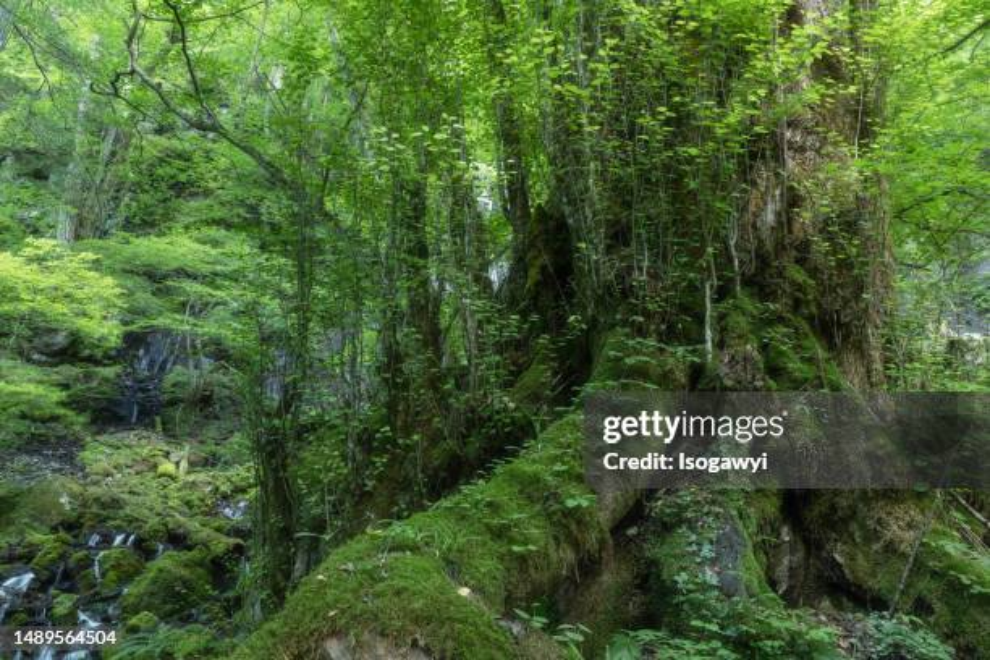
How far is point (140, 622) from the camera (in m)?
7.660
